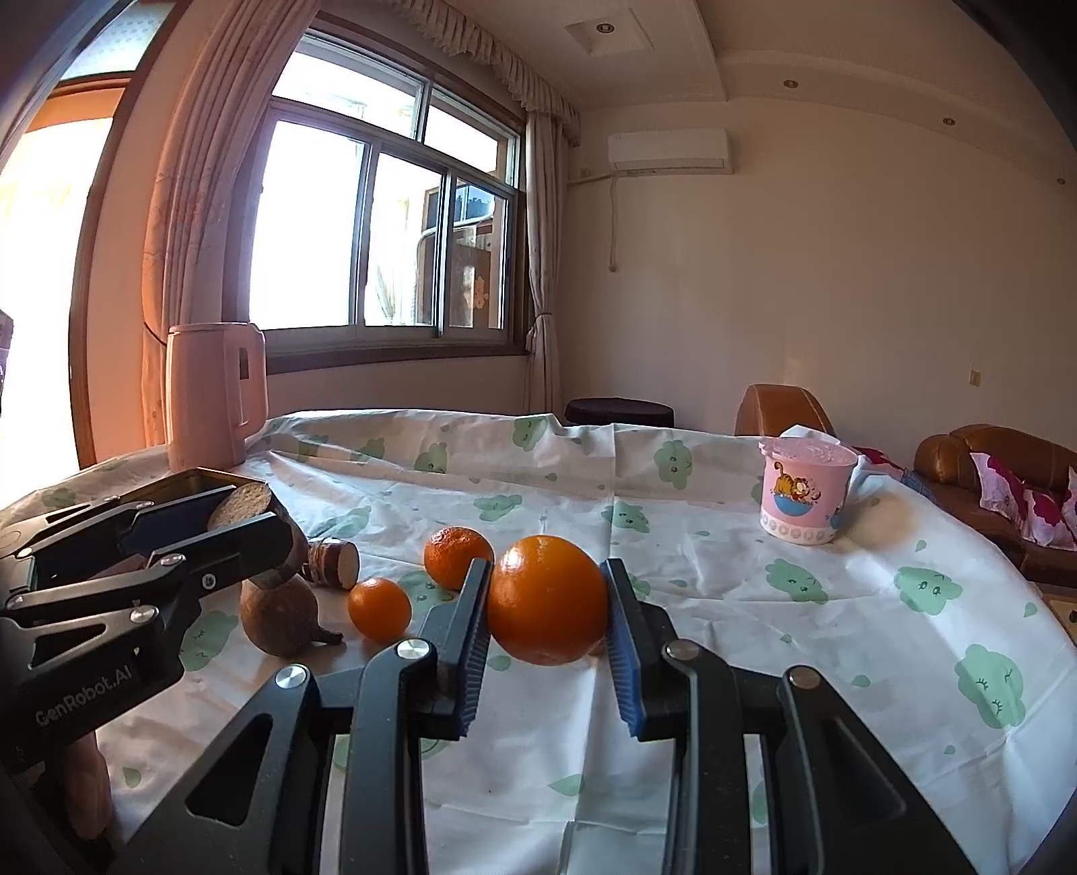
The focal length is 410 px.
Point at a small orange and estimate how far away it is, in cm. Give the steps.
Location: (547, 606)
Endpoints: (488, 596), (607, 604)
Size in the image = sqrt((607 - 488)^2 + (604 - 596)^2) = 119 px
Physical size ≈ 3.0 cm
Distance = focal length * physical size / size in the image = 410 * 3.0 / 119 = 10.3 cm
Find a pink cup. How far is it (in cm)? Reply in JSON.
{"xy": [806, 478], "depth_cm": 31.1}
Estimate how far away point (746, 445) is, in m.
0.46
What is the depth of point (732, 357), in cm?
220.9
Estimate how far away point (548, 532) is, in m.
0.34
